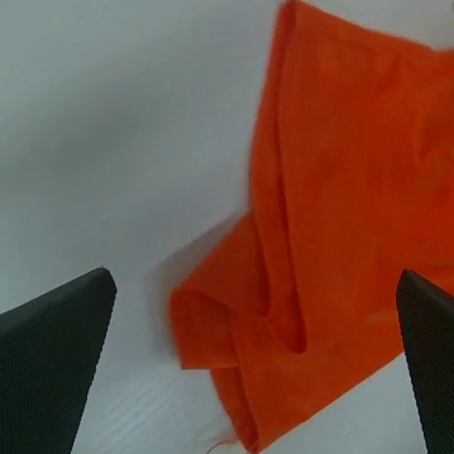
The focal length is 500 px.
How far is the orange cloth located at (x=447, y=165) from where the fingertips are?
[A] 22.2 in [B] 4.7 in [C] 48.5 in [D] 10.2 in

D

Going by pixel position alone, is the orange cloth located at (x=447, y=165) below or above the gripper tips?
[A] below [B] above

B

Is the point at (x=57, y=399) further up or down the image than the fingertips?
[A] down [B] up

A

